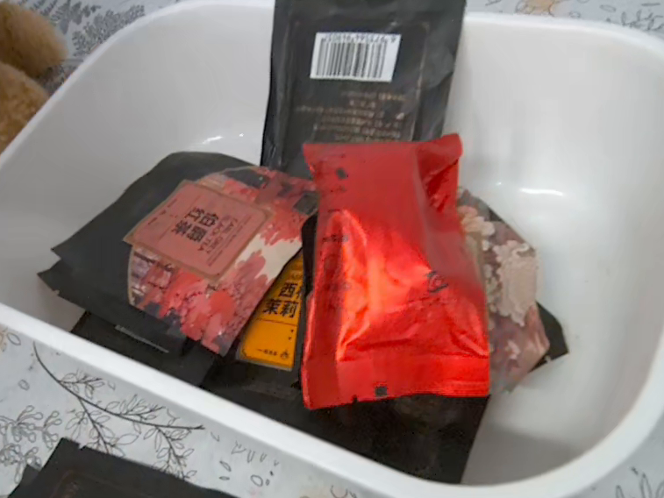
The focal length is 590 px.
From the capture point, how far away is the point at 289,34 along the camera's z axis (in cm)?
25.4

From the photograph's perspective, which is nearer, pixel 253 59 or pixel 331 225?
pixel 331 225

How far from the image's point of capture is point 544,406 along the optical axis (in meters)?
0.196

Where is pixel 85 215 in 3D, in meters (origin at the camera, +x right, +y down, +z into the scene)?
(-0.112, -0.013, 0.269)

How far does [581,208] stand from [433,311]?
0.104m

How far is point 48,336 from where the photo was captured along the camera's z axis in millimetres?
175

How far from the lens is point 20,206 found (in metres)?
0.242

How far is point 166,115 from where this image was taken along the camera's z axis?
296 millimetres

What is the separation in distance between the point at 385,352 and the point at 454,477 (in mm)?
40

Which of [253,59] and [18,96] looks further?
[18,96]

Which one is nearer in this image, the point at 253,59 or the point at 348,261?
the point at 348,261

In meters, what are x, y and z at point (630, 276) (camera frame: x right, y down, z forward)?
(0.104, 0.011, 0.213)

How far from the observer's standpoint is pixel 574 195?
24.0 cm

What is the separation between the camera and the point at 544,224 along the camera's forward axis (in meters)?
0.240

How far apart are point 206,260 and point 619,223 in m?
0.154

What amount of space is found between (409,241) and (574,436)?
83mm

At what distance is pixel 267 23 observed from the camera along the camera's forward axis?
0.878 feet

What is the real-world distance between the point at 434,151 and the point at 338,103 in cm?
5.6

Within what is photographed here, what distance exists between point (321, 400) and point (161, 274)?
0.088 meters

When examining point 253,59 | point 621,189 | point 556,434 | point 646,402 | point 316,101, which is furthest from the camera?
point 253,59

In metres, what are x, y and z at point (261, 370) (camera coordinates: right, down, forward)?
(-0.024, 0.040, 0.199)

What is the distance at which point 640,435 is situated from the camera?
124 mm

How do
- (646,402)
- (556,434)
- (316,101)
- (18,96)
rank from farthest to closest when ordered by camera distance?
(18,96) → (316,101) → (556,434) → (646,402)
